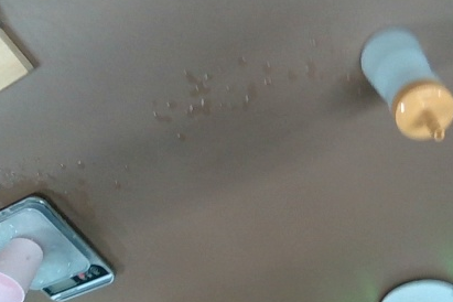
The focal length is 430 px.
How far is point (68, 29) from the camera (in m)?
0.53
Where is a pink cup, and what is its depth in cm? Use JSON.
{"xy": [2, 282], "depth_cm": 59.9}
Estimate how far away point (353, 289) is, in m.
0.74
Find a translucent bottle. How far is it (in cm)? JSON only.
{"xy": [395, 62], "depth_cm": 44.4}
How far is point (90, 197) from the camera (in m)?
0.67
